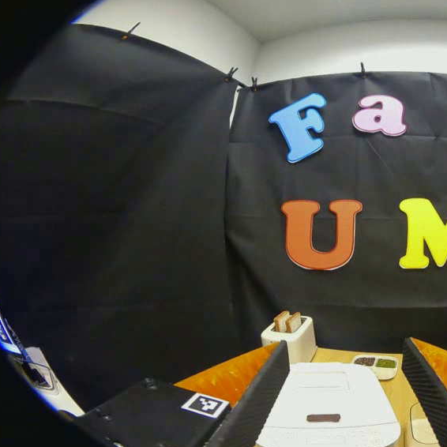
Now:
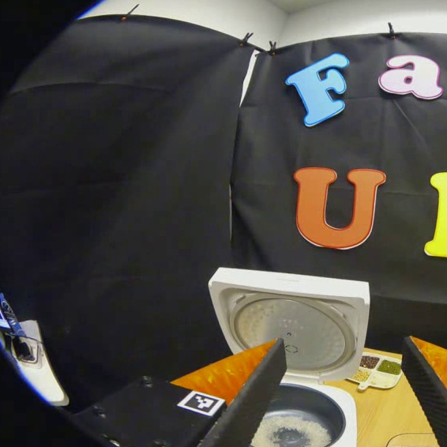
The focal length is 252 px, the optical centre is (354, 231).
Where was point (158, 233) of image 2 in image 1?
[149, 255]
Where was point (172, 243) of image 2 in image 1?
[164, 267]
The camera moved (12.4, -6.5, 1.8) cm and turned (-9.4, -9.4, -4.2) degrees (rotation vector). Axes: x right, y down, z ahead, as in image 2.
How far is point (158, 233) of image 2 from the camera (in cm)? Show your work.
In image 1: (149, 255)
Lens distortion: too large to triangulate
Depth: about 62.2 cm
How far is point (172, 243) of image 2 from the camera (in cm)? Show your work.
In image 1: (164, 267)
Lens distortion: too large to triangulate
Depth: about 66.5 cm
